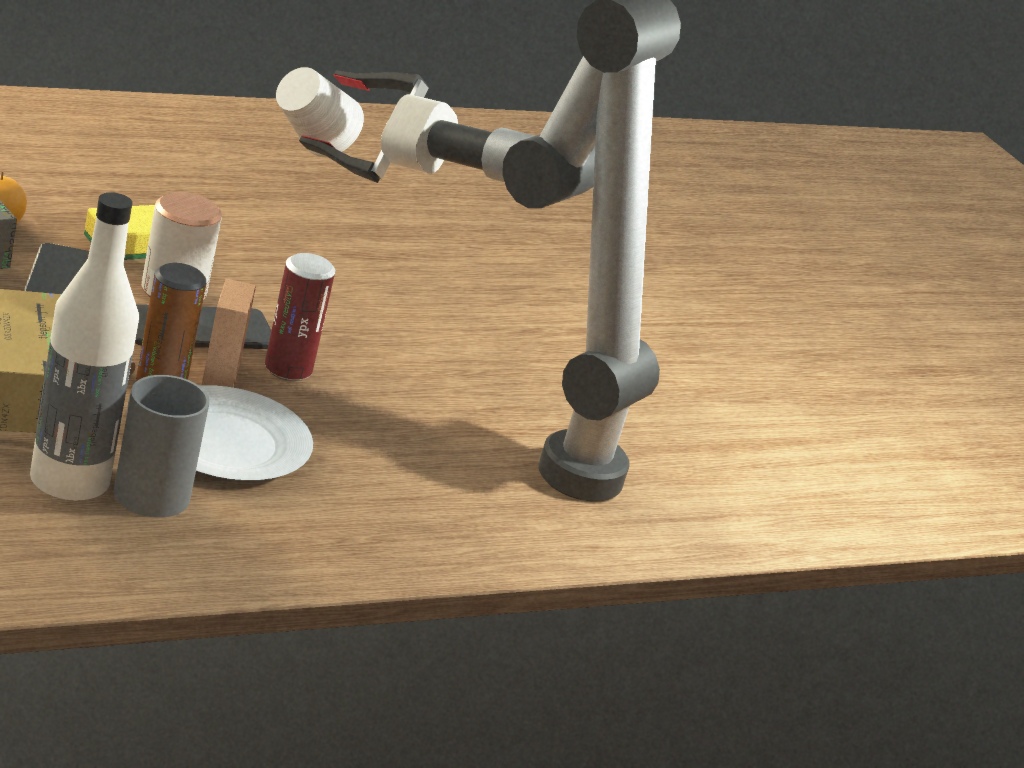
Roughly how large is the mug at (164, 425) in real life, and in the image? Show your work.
True size ≈ 13.5 cm
Edge pixels: (146, 515), (174, 376)
Apparent size = sqrt((174 - 146)^2 + (515 - 376)^2) = 142 px
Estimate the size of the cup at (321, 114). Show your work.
True size ≈ 10.4 cm
Edge pixels: (279, 83), (355, 139)
Apparent size = sqrt((355 - 279)^2 + (139 - 83)^2) = 94 px
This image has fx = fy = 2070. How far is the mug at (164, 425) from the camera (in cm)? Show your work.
Distance from the camera = focal length * true size / apparent size = 2070 * 13.5 / 142 = 196.8 cm
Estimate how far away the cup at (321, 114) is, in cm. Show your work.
Distance from the camera = focal length * true size / apparent size = 2070 * 10.4 / 94 = 229.0 cm
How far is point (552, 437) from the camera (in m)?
2.201
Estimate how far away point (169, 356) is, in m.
2.123
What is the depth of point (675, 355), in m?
2.507
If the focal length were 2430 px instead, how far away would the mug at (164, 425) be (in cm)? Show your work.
Distance from the camera = focal length * true size / apparent size = 2430 * 13.5 / 142 = 231.0 cm
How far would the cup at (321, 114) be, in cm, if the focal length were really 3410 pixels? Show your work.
Distance from the camera = focal length * true size / apparent size = 3410 * 10.4 / 94 = 377.3 cm
